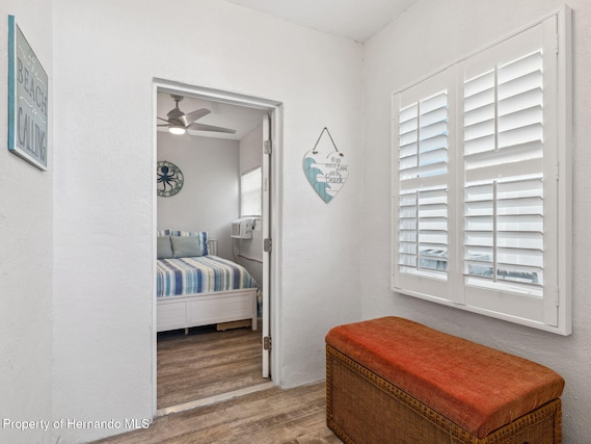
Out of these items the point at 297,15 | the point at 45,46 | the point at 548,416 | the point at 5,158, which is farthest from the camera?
the point at 297,15

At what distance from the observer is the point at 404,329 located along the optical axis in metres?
1.78

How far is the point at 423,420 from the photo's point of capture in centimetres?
124

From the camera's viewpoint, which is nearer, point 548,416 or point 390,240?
point 548,416

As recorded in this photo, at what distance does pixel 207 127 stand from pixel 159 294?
2.25 m

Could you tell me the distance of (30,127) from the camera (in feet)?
4.13

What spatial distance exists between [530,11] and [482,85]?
36 cm

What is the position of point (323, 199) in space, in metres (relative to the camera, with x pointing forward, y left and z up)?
(2.46, -0.22, 0.18)

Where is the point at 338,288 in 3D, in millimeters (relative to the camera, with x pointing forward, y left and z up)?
(2519, -339, -530)

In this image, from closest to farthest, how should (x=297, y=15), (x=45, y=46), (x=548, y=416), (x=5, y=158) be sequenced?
(x=5, y=158) < (x=548, y=416) < (x=45, y=46) < (x=297, y=15)

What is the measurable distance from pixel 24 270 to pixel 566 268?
2.18m

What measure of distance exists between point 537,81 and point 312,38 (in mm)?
1569

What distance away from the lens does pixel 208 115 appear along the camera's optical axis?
4447mm

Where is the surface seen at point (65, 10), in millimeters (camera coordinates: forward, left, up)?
(1691, 1239, 1137)

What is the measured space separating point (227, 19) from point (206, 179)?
386 cm

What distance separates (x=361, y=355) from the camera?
5.11ft

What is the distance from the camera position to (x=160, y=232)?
5278 mm

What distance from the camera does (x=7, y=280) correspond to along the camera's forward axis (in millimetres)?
1029

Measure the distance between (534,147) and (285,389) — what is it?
2119mm

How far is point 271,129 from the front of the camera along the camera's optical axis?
244cm

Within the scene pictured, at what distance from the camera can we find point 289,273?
233 centimetres

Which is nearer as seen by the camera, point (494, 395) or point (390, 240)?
point (494, 395)
